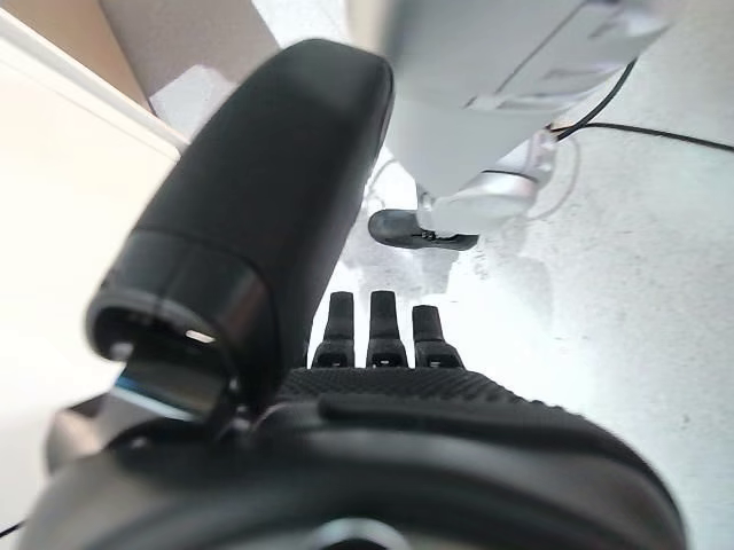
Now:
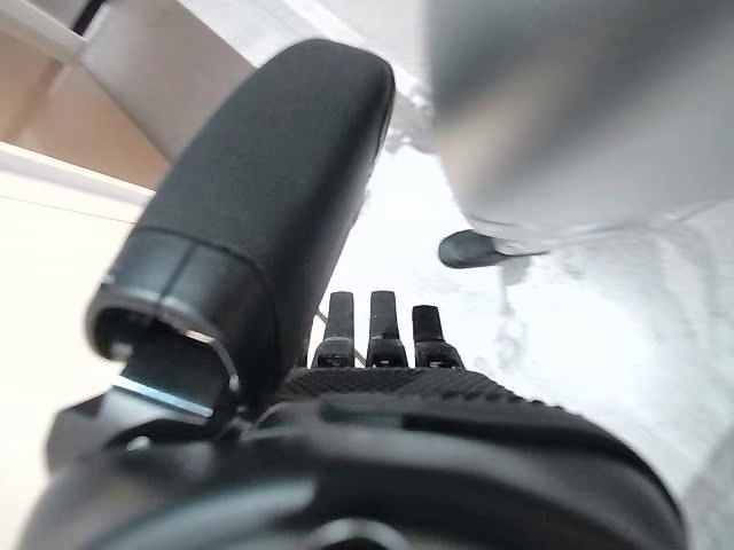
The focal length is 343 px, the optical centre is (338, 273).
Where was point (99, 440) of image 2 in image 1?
moved
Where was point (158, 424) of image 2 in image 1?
on the gripper
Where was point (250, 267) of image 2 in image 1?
on the gripper
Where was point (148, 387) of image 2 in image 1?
moved
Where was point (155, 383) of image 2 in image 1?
on the gripper
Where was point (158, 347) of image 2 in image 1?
on the gripper
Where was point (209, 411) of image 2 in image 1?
on the gripper
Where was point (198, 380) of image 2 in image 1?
on the gripper
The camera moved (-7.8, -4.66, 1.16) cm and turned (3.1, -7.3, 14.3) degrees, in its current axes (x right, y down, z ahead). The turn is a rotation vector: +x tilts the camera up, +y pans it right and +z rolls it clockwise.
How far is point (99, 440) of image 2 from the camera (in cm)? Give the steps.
In image 1: it moved, so can't triangulate
Depth by eye ≈ 4.7 cm
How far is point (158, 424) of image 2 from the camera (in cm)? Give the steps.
In image 1: it moves with the camera, so can't triangulate
Depth by eye ≈ 4.8 cm
